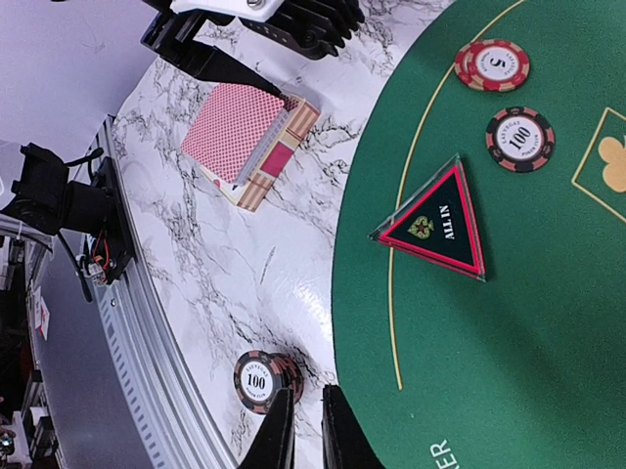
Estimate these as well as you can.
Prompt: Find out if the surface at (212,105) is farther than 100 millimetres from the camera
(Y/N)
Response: Y.

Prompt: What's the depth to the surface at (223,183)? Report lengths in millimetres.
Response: 249 millimetres.

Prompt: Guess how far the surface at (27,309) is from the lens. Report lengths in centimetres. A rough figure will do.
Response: 64 centimetres.

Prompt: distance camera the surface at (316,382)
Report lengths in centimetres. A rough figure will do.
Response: 20 centimetres.

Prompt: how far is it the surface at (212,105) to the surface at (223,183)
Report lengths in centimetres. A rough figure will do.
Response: 7 centimetres.

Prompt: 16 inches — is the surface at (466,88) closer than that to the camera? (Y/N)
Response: Y.

